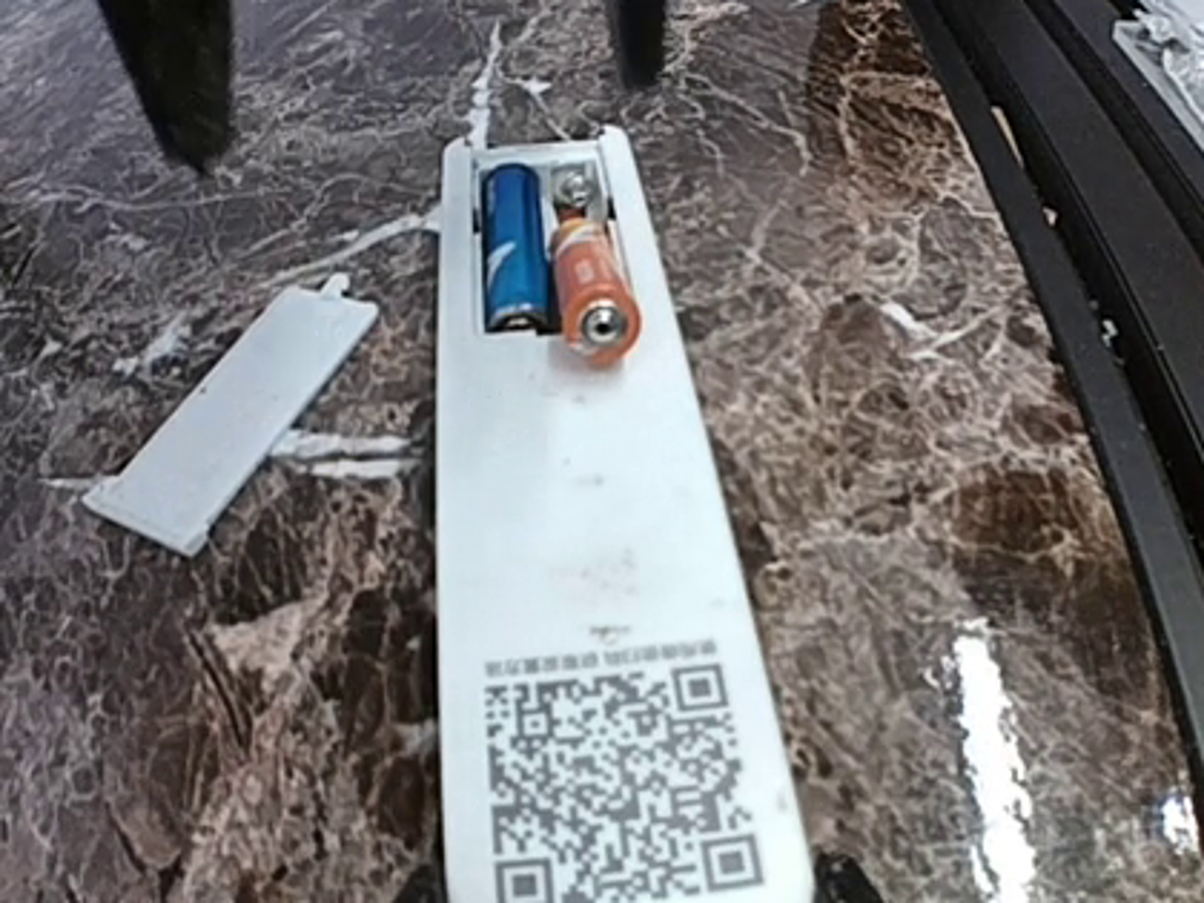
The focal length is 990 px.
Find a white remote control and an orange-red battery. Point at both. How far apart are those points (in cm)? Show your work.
White remote control: pixel (623, 832), depth ~ 8.7 cm
Orange-red battery: pixel (597, 308), depth ~ 13.2 cm
Offset in the image plane ~ 5.3 cm
Depth offset = 13.2 - 8.7 = 4.5 cm
Distance = sqrt(offset in the image plane**2 + depth offset**2) = sqrt(5.3**2 + 4.5**2) = 7.0 cm
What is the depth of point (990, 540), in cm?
13.3
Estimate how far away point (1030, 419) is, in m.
0.148
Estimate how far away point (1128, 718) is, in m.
0.110
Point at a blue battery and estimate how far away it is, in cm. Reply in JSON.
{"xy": [508, 187], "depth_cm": 16.8}
